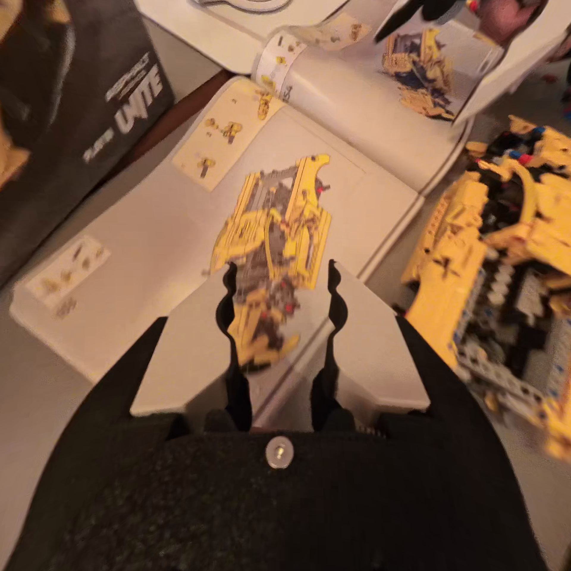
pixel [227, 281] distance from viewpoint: 115 millimetres
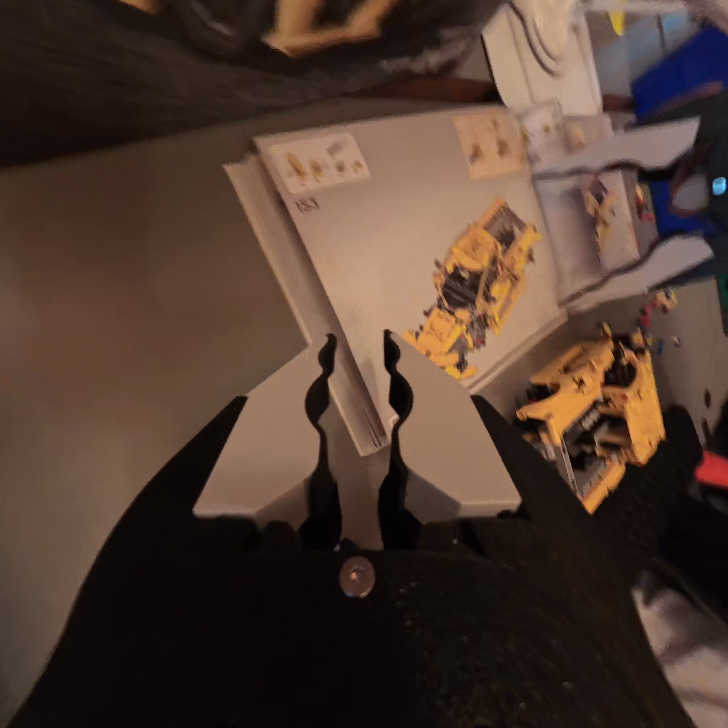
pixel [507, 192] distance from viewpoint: 269 millimetres
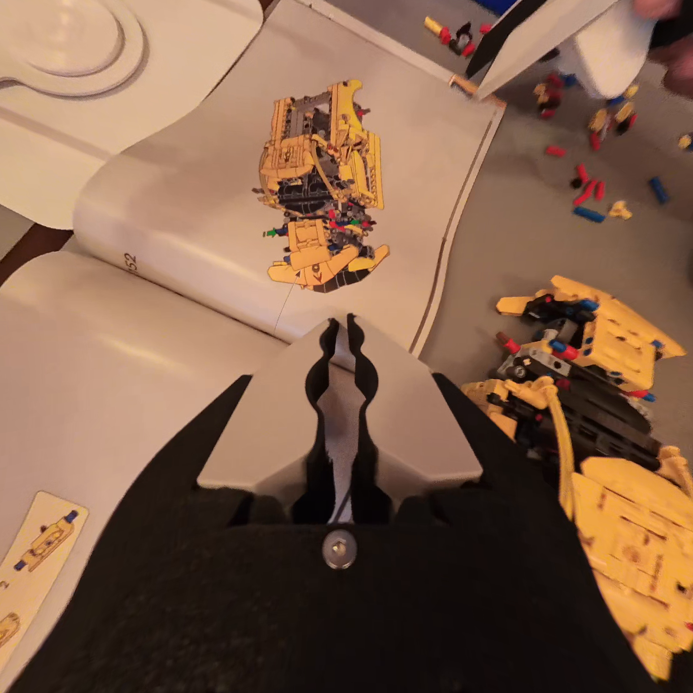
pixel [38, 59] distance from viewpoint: 175 millimetres
